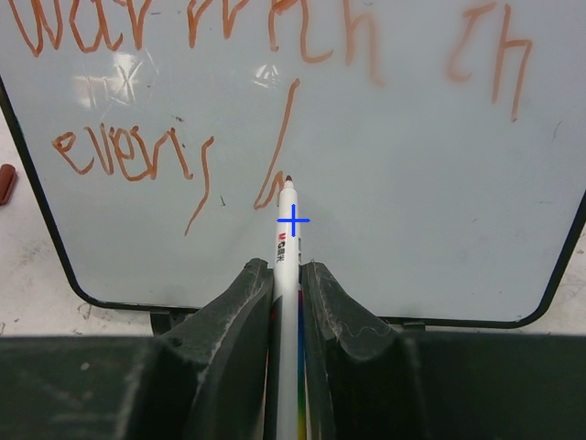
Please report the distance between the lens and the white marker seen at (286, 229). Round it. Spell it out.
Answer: Fifteen centimetres
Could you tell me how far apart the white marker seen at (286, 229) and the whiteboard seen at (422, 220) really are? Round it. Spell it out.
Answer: Nine centimetres
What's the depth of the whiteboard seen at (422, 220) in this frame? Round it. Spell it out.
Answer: Twenty-one centimetres
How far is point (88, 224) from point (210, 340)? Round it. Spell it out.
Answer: Nineteen centimetres
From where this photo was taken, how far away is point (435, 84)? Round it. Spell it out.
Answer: Seventeen centimetres
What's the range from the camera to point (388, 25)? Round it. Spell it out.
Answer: Sixteen centimetres
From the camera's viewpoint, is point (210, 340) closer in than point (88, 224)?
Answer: Yes
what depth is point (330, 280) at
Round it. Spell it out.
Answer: Twelve centimetres
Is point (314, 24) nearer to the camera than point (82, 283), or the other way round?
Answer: Point (314, 24)
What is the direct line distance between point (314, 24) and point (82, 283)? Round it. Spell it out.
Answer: Twenty-one centimetres
